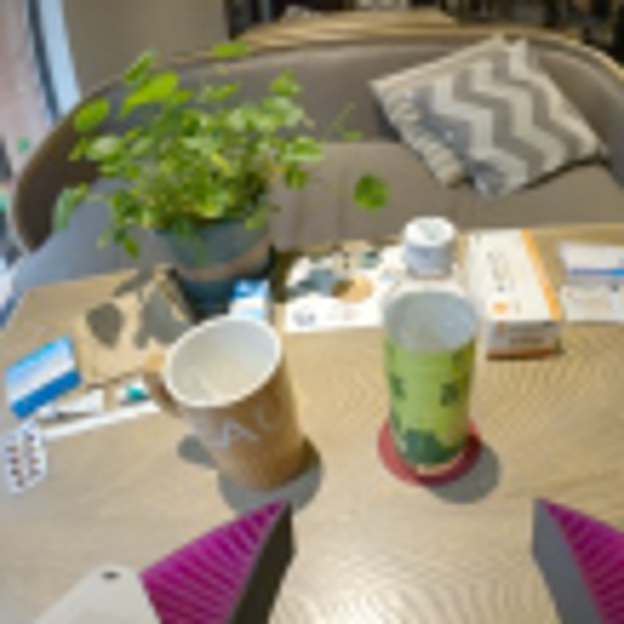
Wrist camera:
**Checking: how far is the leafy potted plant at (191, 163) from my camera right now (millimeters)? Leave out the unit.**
487

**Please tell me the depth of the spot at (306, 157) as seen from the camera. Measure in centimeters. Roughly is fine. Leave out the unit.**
50

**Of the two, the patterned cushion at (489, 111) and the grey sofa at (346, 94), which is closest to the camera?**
patterned cushion

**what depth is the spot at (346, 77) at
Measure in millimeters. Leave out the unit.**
1449

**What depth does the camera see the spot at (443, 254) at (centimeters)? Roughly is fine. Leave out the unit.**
27

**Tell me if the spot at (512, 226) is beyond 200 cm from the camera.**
no

